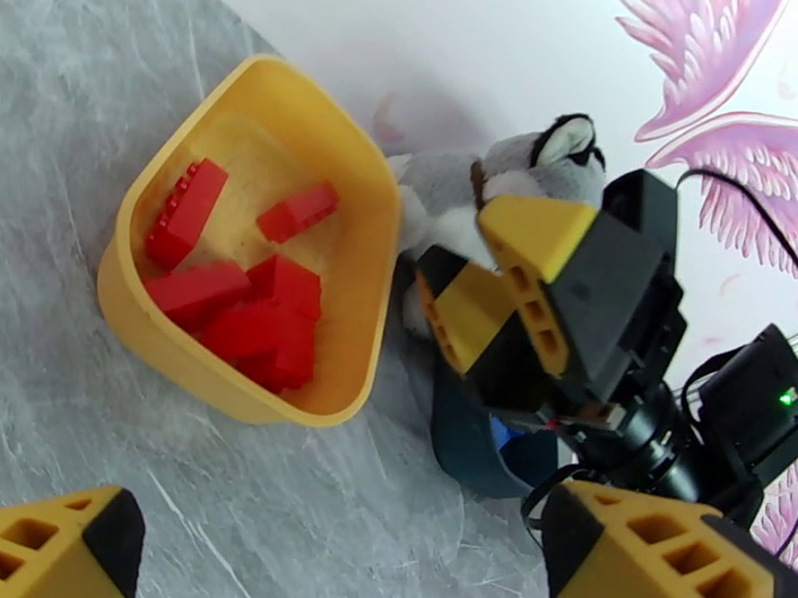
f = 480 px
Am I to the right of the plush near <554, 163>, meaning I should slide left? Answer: No.
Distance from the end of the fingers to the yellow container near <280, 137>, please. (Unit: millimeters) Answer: Approximately 333 mm.
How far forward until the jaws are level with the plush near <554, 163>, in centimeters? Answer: Approximately 25.1 cm.
